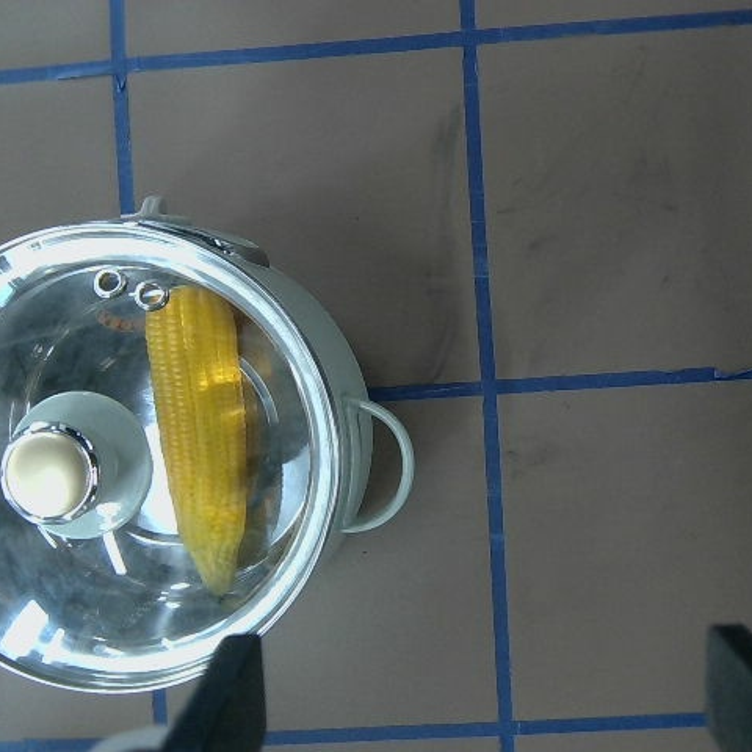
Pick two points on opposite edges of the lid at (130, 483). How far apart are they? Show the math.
Real size ≈ 24.2 cm
Endpoints: (130, 221), (130, 690)
Size in pixels = 690 − 221 = 469 px
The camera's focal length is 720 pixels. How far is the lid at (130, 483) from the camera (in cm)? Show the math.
Depth = focal length × real size / size in pixels = 720 × 24.2 / 469 = 37.2 cm
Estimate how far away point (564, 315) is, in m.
0.49
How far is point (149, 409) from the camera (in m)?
0.46
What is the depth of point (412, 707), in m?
0.50
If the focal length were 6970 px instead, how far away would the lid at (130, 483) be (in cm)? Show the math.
Depth = focal length × real size / size in pixels = 6970 × 24.2 / 469 = 359.6 cm
